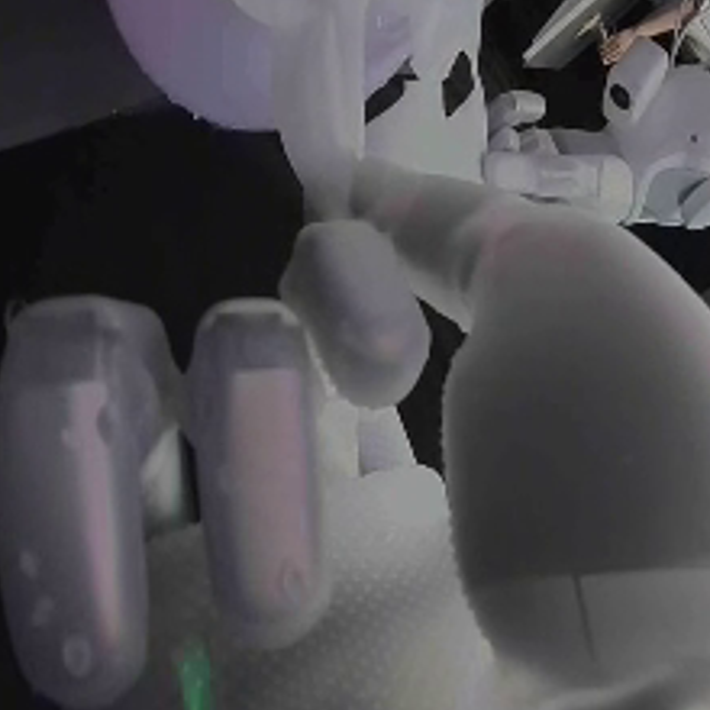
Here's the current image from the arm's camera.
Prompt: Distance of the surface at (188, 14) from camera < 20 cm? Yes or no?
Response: yes

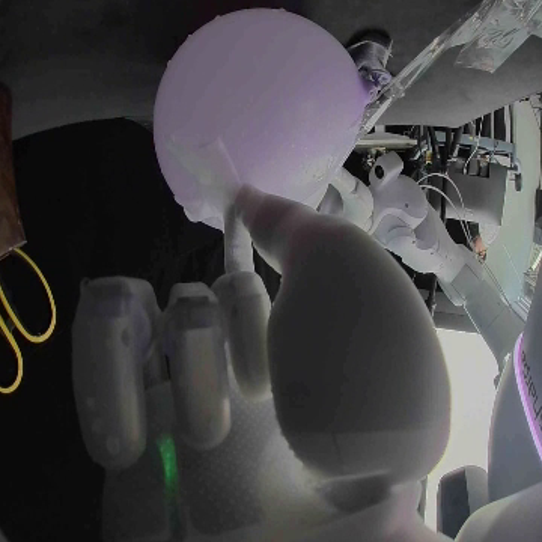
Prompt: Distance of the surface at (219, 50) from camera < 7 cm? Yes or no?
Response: no

